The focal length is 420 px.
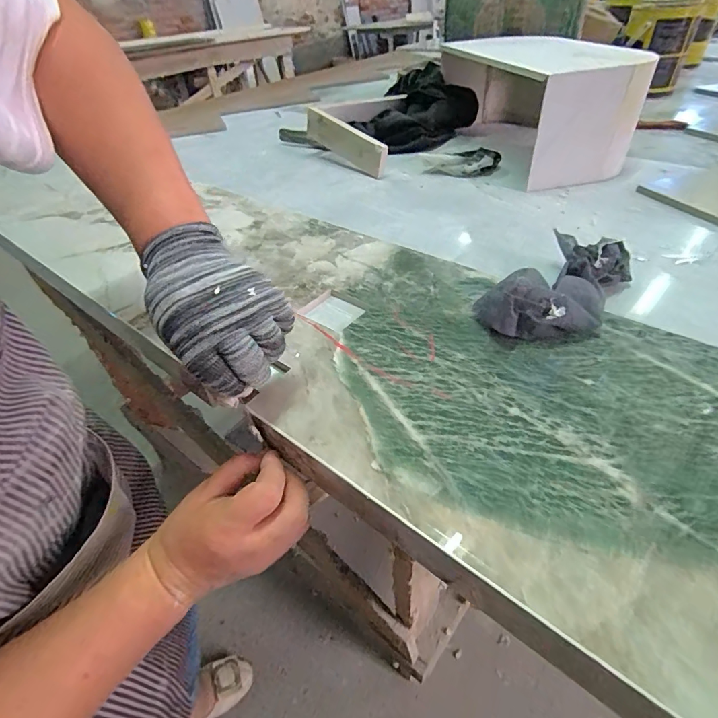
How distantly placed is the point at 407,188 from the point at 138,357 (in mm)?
561

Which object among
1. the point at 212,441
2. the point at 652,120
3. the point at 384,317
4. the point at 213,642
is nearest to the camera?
the point at 384,317

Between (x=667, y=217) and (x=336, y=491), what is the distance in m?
0.558

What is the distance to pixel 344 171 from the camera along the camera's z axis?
74.2 centimetres

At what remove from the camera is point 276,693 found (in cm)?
88.9

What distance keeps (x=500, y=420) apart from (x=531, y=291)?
11.8 cm

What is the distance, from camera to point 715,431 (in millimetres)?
294

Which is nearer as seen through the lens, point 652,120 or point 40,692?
point 40,692

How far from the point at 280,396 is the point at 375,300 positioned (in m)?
0.154

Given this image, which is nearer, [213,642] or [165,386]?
[165,386]

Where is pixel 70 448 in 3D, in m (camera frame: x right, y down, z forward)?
(-0.229, 0.071, 0.338)

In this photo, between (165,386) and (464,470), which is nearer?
(464,470)

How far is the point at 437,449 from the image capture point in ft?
0.972

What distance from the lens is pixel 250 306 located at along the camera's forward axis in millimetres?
295

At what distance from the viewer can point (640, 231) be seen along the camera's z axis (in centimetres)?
52.4

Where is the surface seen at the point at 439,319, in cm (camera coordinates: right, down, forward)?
(7.7, -3.8, 40.6)

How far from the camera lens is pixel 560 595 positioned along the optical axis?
22.4 cm

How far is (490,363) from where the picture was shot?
0.357 metres

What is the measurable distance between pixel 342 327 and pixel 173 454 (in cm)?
85.0

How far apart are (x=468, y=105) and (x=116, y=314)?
732 millimetres

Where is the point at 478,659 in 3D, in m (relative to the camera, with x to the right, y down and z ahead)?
(0.257, 0.643, 0.913)

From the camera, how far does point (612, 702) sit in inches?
8.46

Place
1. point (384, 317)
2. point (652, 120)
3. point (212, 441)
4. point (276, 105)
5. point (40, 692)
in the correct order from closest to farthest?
point (40, 692)
point (384, 317)
point (212, 441)
point (652, 120)
point (276, 105)
